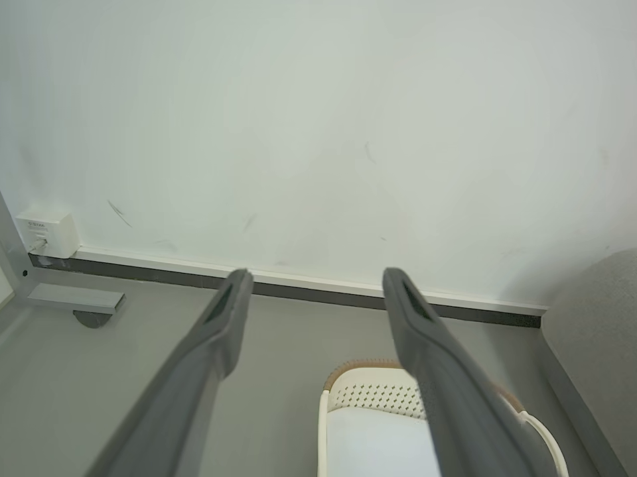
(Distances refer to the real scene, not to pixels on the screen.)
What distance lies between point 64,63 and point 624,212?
3.513ft

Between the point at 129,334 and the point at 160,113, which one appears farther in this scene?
the point at 129,334

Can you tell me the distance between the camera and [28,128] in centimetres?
56.1

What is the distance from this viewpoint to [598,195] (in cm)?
63.1

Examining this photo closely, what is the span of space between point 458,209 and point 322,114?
325 millimetres

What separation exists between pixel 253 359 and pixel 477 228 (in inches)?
20.75

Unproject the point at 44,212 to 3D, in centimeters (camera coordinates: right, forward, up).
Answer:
(-56.3, 63.3, 5.3)

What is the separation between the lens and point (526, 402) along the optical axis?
635mm

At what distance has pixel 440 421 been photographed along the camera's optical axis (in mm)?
63

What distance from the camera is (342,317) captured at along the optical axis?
2.474ft

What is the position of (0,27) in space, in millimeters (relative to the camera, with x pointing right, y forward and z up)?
(-503, 476, 337)

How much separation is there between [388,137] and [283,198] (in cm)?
22.5

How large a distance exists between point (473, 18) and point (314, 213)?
0.402 metres

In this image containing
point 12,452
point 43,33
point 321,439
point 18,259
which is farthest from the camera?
point 18,259

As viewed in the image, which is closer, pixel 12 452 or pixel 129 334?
pixel 12 452

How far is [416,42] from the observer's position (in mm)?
499

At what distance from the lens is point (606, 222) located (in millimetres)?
663

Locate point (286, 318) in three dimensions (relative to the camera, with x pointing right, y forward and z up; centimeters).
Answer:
(-7.3, 72.4, -18.4)

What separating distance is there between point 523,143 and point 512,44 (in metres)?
0.165

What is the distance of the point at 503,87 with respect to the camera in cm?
53.1

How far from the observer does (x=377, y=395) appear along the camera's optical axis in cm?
50.9

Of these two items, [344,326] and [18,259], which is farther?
[344,326]

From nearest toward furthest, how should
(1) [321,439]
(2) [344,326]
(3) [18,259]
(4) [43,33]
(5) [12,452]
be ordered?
(1) [321,439]
(5) [12,452]
(4) [43,33]
(3) [18,259]
(2) [344,326]
